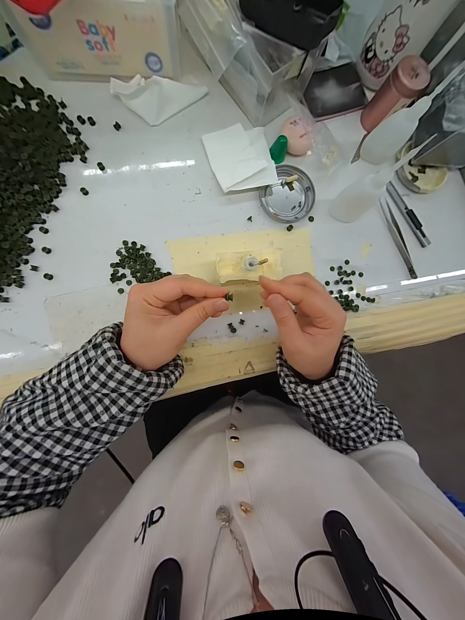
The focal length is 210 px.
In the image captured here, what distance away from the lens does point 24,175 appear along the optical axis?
25.1 centimetres

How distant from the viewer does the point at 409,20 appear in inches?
9.71

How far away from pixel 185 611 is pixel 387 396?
144.1 cm

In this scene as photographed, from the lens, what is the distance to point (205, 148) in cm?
28.4

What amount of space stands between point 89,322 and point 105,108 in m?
0.280

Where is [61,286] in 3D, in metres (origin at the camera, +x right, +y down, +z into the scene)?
(-0.216, -0.030, 0.261)

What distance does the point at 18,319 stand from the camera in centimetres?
25.5

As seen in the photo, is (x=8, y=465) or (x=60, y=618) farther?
(x=8, y=465)

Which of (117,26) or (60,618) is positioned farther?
(117,26)

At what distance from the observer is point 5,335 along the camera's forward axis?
251mm

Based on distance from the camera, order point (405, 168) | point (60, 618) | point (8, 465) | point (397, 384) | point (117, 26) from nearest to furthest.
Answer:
point (60, 618) < point (8, 465) < point (117, 26) < point (405, 168) < point (397, 384)

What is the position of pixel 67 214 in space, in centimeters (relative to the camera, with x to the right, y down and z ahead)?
(-21.1, -12.1, 26.3)

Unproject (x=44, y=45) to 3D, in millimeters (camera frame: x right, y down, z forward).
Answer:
(-216, -303, 237)

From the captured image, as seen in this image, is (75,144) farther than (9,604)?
Yes

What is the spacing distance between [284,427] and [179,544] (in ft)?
0.481

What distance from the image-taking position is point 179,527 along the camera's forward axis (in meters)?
0.163

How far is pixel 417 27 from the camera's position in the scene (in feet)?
0.823

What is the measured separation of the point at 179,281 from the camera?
0.606 feet

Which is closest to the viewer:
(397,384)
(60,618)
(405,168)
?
(60,618)

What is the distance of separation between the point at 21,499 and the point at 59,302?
201 mm

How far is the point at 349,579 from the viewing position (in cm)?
12.6

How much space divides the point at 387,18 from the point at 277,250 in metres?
0.321

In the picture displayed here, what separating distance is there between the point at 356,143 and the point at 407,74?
0.248 feet
